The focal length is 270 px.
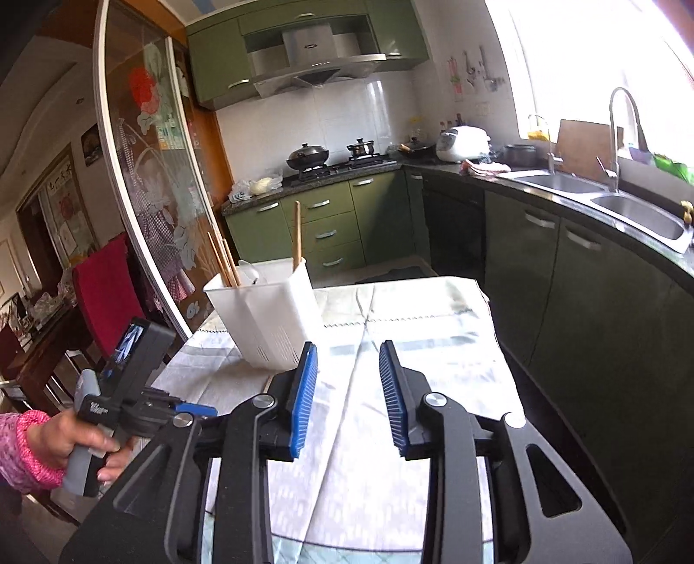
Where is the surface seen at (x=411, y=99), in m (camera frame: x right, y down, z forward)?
(0.597, -1.664, 1.904)

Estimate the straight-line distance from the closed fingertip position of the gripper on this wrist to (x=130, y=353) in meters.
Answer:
0.182

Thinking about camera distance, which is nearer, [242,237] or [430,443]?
[430,443]

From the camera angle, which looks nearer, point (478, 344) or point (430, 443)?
point (430, 443)

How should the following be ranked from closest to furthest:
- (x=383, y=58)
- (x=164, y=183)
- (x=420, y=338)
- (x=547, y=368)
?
(x=420, y=338), (x=547, y=368), (x=164, y=183), (x=383, y=58)

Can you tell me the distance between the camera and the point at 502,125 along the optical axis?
1188mm

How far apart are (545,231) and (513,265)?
0.803 ft

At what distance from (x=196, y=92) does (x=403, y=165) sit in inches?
62.90

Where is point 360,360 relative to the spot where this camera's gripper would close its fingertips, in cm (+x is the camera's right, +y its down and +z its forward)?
(2.2, 7.0, 24.6)

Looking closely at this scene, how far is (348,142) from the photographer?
2.028 metres

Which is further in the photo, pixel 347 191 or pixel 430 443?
pixel 347 191

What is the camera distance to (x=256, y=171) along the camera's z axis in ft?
6.618

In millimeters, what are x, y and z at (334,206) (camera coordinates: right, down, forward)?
(-66, -534, 1741)

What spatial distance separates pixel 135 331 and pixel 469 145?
1.595 meters

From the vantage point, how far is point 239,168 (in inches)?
77.98

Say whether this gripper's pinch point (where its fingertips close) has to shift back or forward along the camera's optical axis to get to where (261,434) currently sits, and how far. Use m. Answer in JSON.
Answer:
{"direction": "back", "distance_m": 0.064}

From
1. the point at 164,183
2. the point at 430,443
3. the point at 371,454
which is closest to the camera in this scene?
the point at 430,443

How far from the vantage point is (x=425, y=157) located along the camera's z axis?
1678mm

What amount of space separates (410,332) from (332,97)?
218.4 centimetres

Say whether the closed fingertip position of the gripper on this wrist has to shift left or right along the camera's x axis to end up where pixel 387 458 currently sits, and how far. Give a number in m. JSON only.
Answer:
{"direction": "right", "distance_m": 0.044}

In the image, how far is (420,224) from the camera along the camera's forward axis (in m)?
1.755

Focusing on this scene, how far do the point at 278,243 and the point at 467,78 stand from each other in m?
1.790

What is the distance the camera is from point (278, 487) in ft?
0.738

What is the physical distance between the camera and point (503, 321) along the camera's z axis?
1.035m

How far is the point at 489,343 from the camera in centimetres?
33.5

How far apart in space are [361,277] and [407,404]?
194.7 cm

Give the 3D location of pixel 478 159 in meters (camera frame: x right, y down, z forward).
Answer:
(0.766, -0.727, 1.269)
